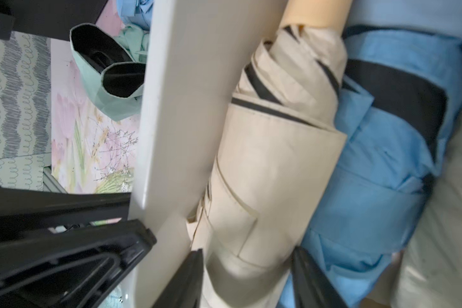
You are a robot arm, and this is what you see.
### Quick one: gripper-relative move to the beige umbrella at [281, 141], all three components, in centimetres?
1.3 centimetres to the right, then 5.1 centimetres up, then 1.0 centimetres forward

